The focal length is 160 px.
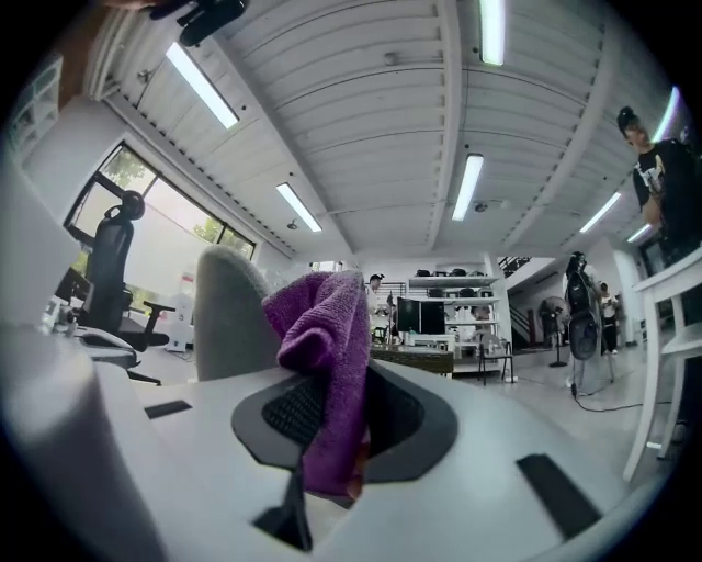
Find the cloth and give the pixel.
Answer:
(326, 361)

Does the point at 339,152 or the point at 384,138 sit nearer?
the point at 384,138

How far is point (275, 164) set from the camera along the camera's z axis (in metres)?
2.145

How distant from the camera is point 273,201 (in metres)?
2.950

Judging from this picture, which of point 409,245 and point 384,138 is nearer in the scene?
point 384,138

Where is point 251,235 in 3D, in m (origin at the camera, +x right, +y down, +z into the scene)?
(-2.422, -1.036, 3.637)

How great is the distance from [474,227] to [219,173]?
5.094 metres

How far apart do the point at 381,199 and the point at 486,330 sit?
3363mm

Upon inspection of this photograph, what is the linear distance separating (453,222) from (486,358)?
2590 mm

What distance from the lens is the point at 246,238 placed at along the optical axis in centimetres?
369.7

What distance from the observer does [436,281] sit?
3202mm

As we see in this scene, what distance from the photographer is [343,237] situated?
369.5 centimetres

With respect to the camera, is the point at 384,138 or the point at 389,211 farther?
the point at 389,211

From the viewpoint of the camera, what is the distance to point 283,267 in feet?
15.265

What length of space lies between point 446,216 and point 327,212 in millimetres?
2307

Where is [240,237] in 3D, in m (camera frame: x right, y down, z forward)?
(-2.681, -0.980, 3.551)

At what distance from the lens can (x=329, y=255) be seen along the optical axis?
4571 mm

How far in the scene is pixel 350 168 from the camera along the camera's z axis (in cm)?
220.1
